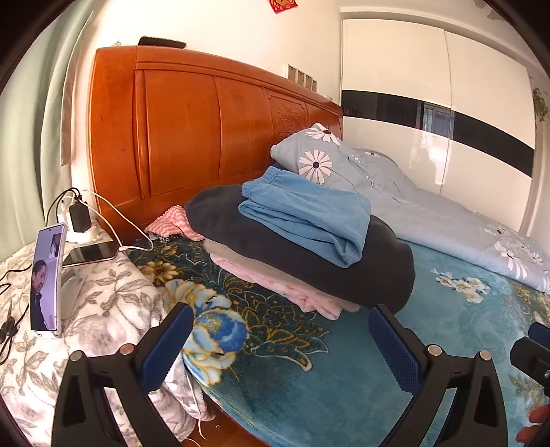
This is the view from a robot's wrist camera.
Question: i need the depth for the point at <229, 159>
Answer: 28.5 inches

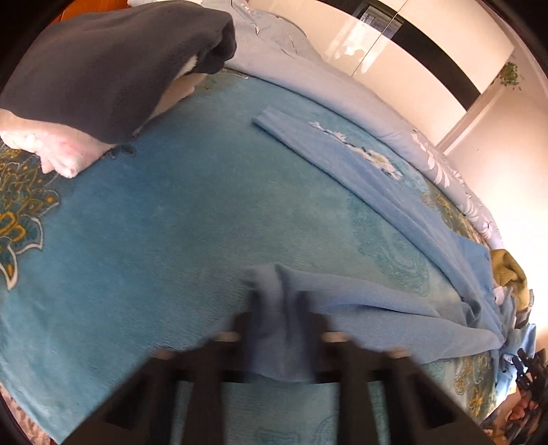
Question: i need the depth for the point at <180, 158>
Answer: 6.7 inches

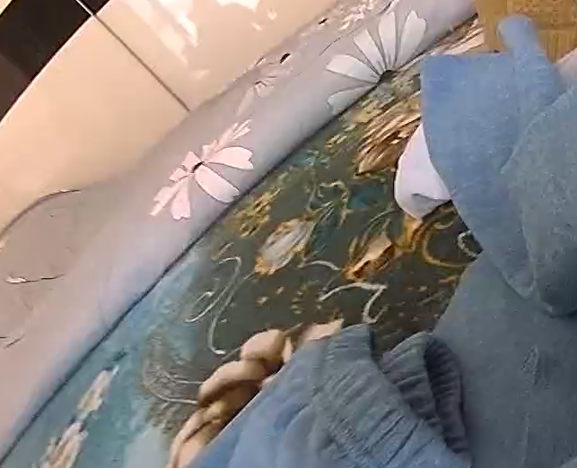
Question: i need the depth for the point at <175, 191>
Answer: 27.4 inches

